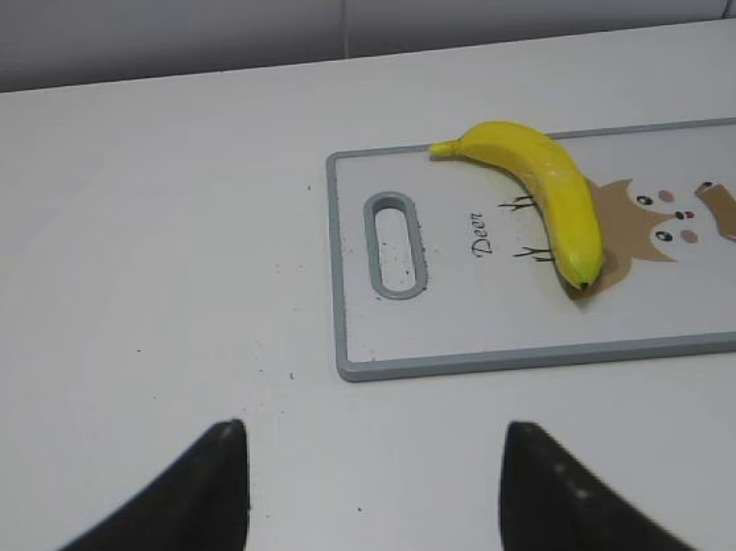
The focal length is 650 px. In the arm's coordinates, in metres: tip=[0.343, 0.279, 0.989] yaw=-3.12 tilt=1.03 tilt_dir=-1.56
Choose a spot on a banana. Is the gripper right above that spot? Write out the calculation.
Banana: pixel (514, 148)
Where the gripper would land: below the image
Error right in the image ≈ 0.115 m
Error up in the image ≈ 0.347 m
Image right, in the arm's axes = (cos(yaw), sin(yaw)) = (cos(-3.12), sin(-3.12)) = (-1.000, -0.022)
Image up, in the arm's axes = (-sin(yaw), cos(yaw)) = (0.022, -1.000)
Move = error right * image right + error up * image up = 0.115 * (-1.000, -0.022) + 0.347 * (0.022, -1.000) = (-0.107, -0.350) m
New position = tip + move = (0.343, 0.279) + (-0.107, -0.350) = (0.236, -0.071) m
Distance to move = sqrt((-0.107)^2 + (-0.350)^2) = 0.366 m
Lined up (within 0.02 m)? 0.366 >= 0.02, so no
